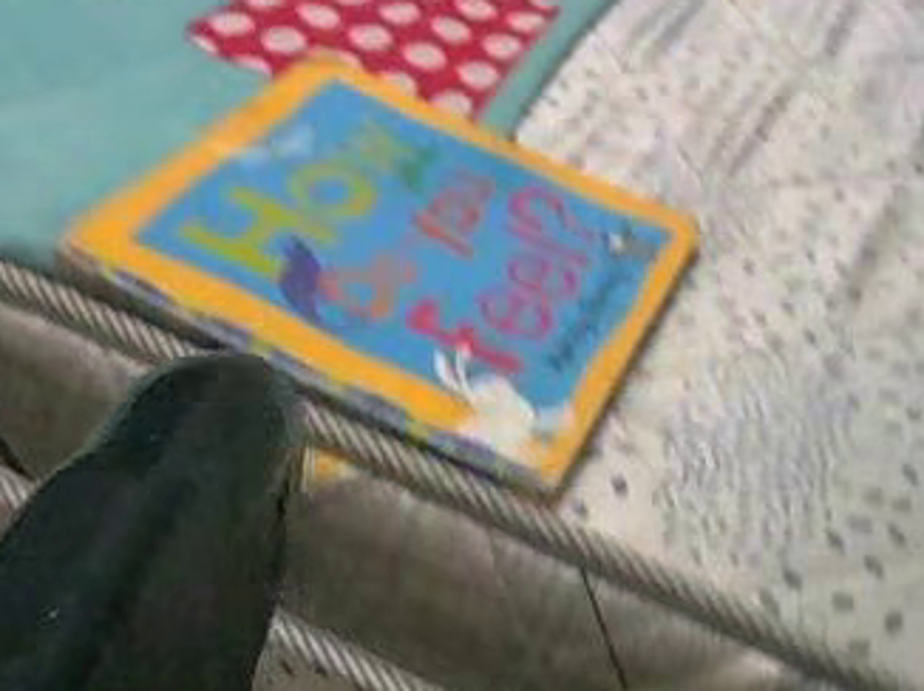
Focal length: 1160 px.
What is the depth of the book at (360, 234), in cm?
44.0
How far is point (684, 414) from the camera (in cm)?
41.1
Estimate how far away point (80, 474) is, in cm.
7.5
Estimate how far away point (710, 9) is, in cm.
63.8
